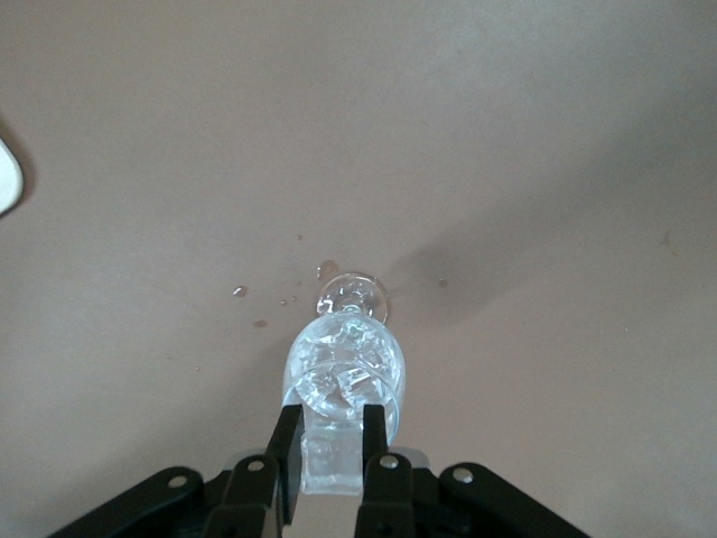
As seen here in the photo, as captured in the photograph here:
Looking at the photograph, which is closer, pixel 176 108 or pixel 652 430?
pixel 176 108

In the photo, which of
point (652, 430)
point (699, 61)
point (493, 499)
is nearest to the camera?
point (493, 499)

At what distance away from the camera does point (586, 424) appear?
0.44m

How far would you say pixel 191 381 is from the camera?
1.446 ft

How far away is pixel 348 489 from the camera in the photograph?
0.18 meters

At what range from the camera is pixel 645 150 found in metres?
0.38

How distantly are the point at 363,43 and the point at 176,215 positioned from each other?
22.9cm

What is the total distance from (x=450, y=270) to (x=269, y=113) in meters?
0.22

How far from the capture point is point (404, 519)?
8.8 centimetres

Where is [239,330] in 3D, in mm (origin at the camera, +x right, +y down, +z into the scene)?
(-120, 58, 428)

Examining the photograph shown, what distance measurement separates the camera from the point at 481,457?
0.45 meters

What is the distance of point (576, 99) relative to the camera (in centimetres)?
37.6

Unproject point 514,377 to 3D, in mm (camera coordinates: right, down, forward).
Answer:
(154, 107, 434)

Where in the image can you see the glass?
(387, 371)

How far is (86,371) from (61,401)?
0.155ft

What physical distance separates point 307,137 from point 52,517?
50.2 cm

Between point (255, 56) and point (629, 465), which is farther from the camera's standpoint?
point (629, 465)

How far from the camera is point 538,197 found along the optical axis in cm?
39.5
